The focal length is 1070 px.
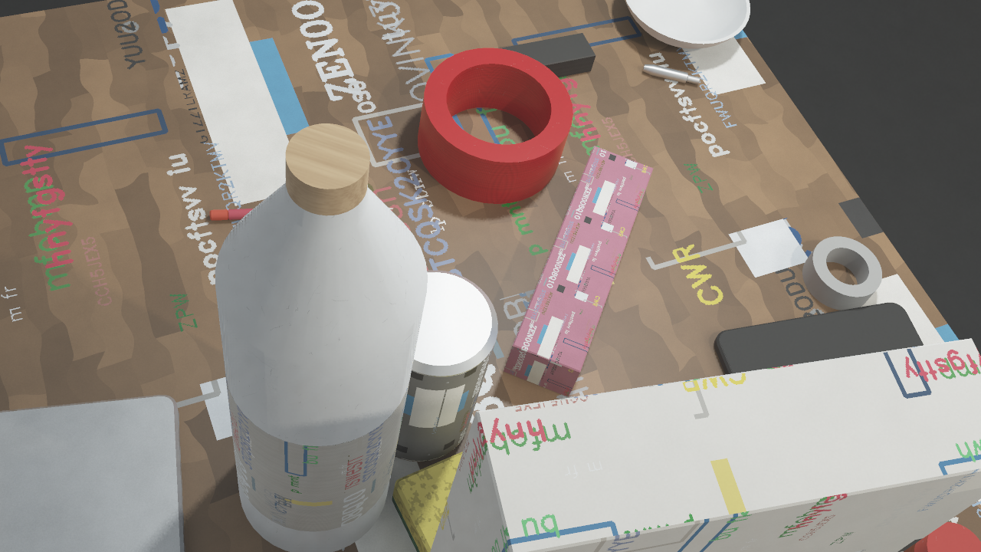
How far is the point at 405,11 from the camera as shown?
866 mm

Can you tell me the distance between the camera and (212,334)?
26.92 inches

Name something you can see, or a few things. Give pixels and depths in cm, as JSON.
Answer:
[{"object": "box", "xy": [579, 273], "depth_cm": 70.9}]

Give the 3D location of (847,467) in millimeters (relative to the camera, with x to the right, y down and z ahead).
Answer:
(122, 65, 366)

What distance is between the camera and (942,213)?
5.711 ft

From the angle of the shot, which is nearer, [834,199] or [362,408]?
[362,408]

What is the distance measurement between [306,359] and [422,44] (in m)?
0.479

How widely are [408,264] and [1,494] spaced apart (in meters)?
0.315

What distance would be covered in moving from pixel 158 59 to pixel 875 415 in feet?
1.994

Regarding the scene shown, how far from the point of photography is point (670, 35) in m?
0.856

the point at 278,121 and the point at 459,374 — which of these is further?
the point at 278,121

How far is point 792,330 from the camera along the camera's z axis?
745 mm

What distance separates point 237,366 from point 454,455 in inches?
8.38

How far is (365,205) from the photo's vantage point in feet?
1.314

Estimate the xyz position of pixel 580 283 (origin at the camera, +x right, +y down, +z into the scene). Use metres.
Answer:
(0.059, 0.005, 0.705)

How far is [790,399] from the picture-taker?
0.377 meters

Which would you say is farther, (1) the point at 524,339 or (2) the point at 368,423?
(1) the point at 524,339

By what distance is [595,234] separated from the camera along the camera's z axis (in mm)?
728
